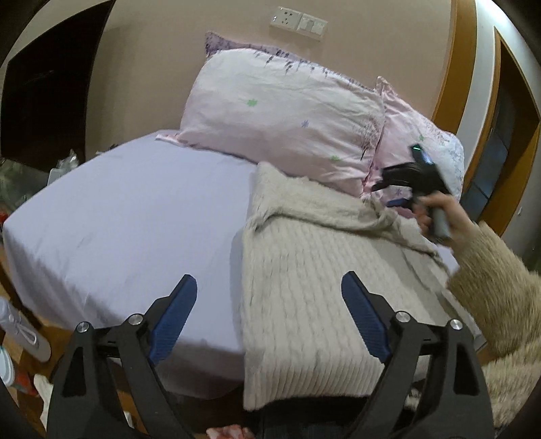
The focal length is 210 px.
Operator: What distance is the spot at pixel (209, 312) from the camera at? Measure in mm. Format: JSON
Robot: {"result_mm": 171}
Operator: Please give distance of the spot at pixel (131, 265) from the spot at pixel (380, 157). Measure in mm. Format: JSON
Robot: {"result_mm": 669}
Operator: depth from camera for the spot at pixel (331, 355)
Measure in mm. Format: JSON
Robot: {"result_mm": 153}
